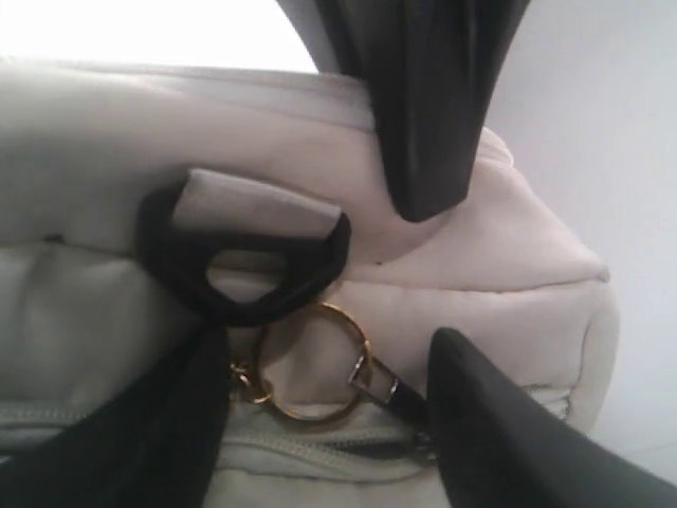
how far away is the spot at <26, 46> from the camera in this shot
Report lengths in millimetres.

264

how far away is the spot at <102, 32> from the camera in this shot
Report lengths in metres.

0.302

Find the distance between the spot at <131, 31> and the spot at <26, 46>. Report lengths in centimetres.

6.9

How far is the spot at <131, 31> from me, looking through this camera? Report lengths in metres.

0.318

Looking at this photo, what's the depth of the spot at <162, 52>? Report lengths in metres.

0.328

